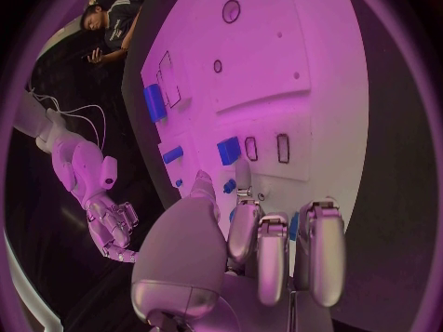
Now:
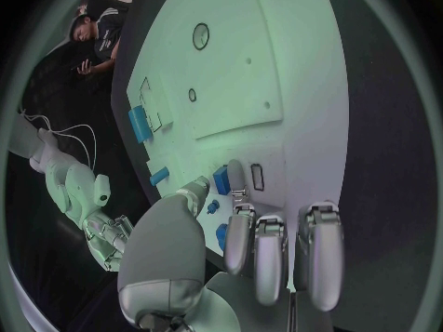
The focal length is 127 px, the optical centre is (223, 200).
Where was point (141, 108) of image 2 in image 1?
[157, 86]
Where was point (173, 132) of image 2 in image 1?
[191, 109]
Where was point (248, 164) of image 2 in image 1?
[274, 134]
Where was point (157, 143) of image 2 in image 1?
[172, 122]
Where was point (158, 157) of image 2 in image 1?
[172, 137]
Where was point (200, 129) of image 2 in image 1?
[224, 101]
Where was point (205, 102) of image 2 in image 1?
[231, 74]
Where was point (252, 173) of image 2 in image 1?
[278, 144]
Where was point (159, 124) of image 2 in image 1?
[178, 98]
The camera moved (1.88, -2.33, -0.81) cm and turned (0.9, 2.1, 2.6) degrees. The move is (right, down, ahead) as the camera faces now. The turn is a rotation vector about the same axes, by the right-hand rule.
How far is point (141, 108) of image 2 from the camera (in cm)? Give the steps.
Match in image 1: (157, 86)
Lens distortion: too large to triangulate
Estimated depth ≈ 19.1 cm
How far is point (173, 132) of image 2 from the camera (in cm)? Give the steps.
Match in image 1: (191, 109)
Lens distortion: too large to triangulate
Estimated depth ≈ 18.5 cm
